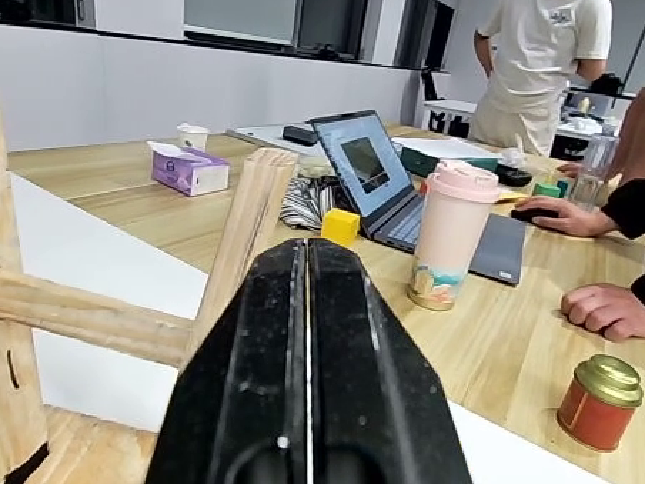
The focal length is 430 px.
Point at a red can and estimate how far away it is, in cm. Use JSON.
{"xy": [602, 399], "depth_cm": 34.1}
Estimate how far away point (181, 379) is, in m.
0.062
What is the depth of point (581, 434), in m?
0.356
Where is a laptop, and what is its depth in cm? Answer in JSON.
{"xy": [394, 203], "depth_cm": 78.9}
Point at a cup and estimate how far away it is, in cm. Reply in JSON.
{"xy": [464, 192], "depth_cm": 46.9}
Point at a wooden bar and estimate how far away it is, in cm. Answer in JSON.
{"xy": [99, 320], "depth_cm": 17.2}
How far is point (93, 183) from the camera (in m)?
0.744
